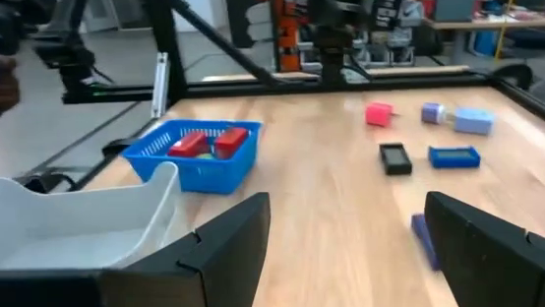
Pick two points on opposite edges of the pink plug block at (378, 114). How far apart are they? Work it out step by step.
Real span ≈ 4.4 cm
Edges: (365, 112), (390, 116)
Span in the image = sqrt((390 - 365)^2 + (116 - 112)^2) = 25 px
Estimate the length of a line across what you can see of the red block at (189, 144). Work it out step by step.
Real span ≈ 4.6 cm
Edges: (173, 144), (208, 144)
Span in the image = 208 - 173 = 35 px
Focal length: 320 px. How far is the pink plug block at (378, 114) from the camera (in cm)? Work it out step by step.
Distance from the camera = focal length * real span / span in the image = 320 * 4.4 / 25 = 56.3 cm
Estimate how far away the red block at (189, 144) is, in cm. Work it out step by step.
Distance from the camera = focal length * real span / span in the image = 320 * 4.6 / 35 = 42.1 cm
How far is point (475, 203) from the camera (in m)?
0.363
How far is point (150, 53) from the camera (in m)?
4.375
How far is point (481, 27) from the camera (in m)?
2.051
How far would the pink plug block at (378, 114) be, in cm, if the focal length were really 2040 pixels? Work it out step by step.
Distance from the camera = focal length * real span / span in the image = 2040 * 4.4 / 25 = 359.0 cm
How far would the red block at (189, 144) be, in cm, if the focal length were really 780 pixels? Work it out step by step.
Distance from the camera = focal length * real span / span in the image = 780 * 4.6 / 35 = 102.5 cm
